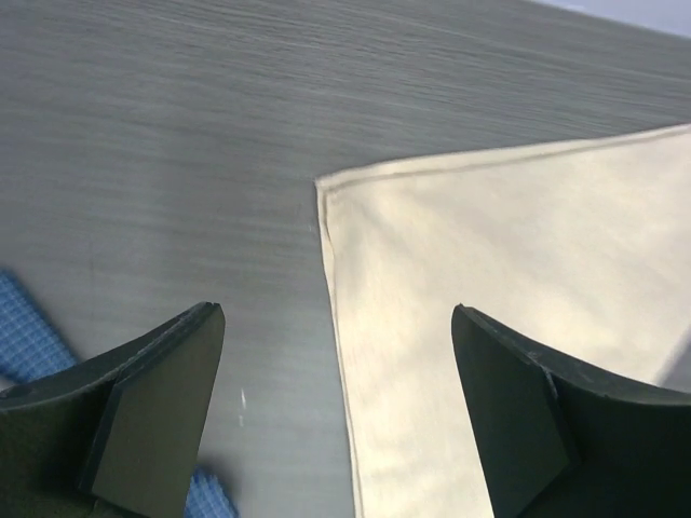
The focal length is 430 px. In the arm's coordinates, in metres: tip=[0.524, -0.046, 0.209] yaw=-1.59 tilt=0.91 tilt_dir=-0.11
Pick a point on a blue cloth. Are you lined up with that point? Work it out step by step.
Blue cloth: at (35, 353)
Going straight down, the gripper lands at: (313, 290)
Error right in the picture ≈ -0.198 m
Error up in the picture ≈ -0.043 m
Picture right, in the arm's axes = (cos(yaw), sin(yaw)) = (cos(-1.59), sin(-1.59)) = (-0.019, -1.000)
Picture up, in the arm's axes = (-sin(yaw), cos(yaw)) = (1.000, -0.019)
Move = error right × picture right + error up × picture up = -0.198 × (-0.019, -1.000) + (-0.043) × (1.000, -0.019) = (-0.039, 0.199) m
Goal = tip + move = (0.524, -0.046) + (-0.039, 0.199) = (0.485, 0.153) m
Length of the move = √((-0.039)² + 0.199²) = 0.203 m
Lined up (within 0.02 m)? 0.203 ≥ 0.02, so no
